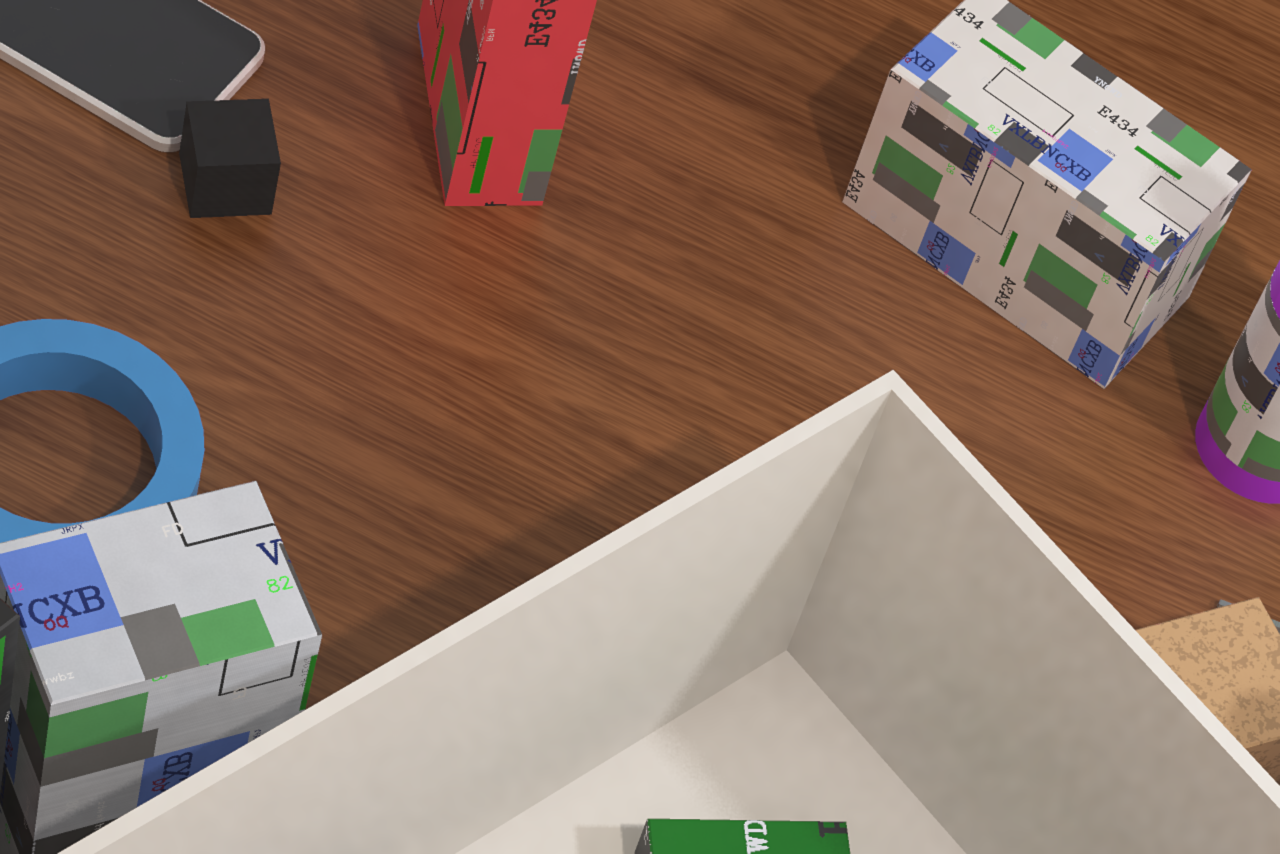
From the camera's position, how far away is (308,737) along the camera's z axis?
4.067ft

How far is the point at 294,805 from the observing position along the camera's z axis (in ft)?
4.181

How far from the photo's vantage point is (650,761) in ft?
4.750

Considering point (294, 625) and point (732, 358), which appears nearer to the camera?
point (294, 625)

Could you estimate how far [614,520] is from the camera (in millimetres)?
1510

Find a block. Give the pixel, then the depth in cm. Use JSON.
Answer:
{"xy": [229, 158], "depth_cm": 153.4}

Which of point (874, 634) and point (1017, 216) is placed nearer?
point (874, 634)

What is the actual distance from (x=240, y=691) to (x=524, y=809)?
17.5 cm

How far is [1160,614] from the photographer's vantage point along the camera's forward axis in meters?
1.532

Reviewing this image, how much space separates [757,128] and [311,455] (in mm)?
255

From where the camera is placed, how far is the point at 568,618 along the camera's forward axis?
131.2cm

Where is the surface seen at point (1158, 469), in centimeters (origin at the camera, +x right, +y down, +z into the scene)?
(20.4, 1.7, 157.2)

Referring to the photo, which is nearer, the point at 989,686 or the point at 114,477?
the point at 989,686

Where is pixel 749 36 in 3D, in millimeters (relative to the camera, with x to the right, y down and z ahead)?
(45, -162, 1664)

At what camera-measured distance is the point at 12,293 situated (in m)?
1.519

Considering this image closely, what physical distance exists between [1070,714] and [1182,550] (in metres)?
0.212

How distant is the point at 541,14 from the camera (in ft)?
4.898

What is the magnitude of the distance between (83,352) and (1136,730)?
1.378 feet
